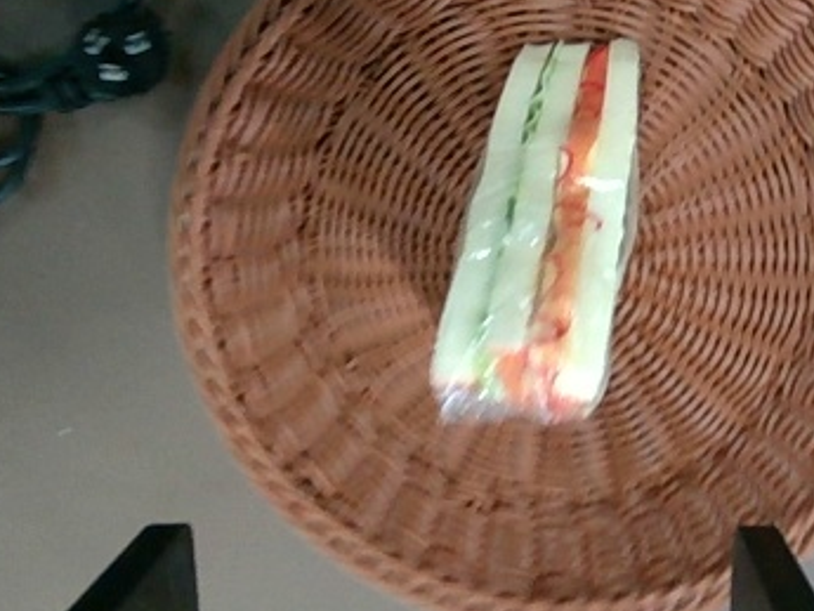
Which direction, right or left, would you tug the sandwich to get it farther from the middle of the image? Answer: right
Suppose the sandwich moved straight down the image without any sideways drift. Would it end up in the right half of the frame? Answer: yes
